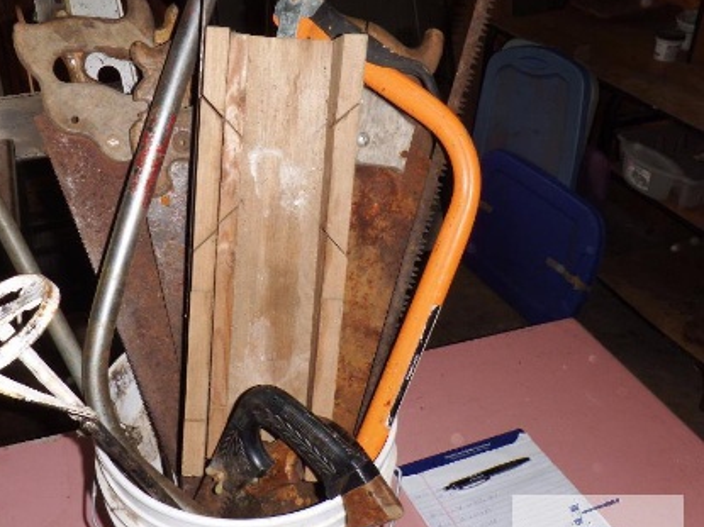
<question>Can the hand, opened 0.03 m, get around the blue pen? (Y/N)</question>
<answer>Y.</answer>
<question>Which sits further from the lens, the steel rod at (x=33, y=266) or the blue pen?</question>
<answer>The blue pen.</answer>
